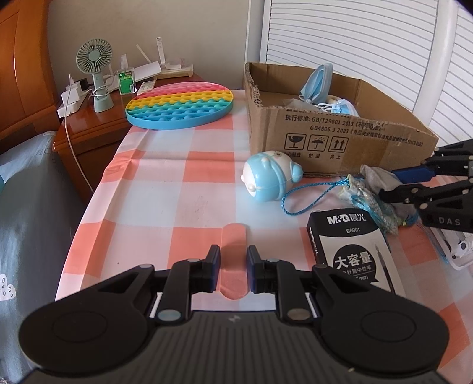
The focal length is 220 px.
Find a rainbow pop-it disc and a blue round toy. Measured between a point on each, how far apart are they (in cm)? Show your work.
Rainbow pop-it disc: pixel (180, 105), depth ≈ 33.4 cm
Blue round toy: pixel (267, 180), depth ≈ 18.3 cm
Difference across the image ≈ 18.1 cm
Depth difference = 33.4 - 18.3 = 15.1 cm
Total distance = sqrt(difference across the image^2 + depth difference^2) = sqrt(18.1^2 + 15.1^2) = 23.6 cm
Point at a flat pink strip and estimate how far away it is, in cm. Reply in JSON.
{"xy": [233, 251], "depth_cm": 17.1}
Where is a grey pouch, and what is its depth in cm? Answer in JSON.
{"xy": [377, 174], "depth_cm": 19.4}
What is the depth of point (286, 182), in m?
0.186
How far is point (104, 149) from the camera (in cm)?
47.6
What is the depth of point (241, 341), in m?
0.049
